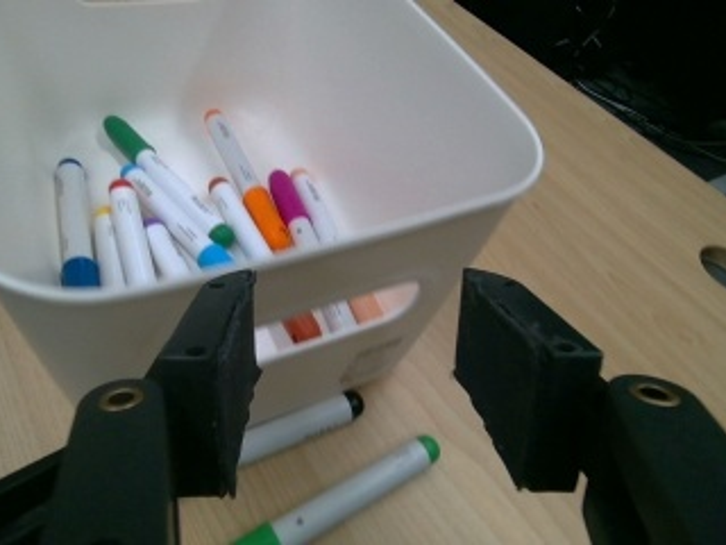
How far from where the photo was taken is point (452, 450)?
25.8 cm

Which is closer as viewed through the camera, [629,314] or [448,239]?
[448,239]

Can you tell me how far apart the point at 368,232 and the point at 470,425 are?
0.18m

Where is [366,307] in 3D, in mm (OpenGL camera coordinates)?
(1, -19, -272)

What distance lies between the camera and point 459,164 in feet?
0.70

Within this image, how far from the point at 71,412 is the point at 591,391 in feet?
0.76

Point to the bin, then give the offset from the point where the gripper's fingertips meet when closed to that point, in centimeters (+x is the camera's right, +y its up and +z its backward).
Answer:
(427, 137), offset (3.1, 7.1, -11.9)

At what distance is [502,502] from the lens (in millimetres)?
248

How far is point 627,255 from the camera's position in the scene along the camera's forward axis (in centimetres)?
38.2

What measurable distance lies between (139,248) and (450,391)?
189mm

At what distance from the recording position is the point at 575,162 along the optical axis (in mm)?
441

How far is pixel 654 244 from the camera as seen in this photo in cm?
39.8

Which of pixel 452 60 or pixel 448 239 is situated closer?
pixel 448 239

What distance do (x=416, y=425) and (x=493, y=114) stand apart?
0.16 meters

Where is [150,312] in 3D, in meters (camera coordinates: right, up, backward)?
(-0.049, -0.009, -0.110)

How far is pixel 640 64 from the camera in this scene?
1963 mm

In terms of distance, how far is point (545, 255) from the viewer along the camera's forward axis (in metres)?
0.36

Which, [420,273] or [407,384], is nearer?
[420,273]
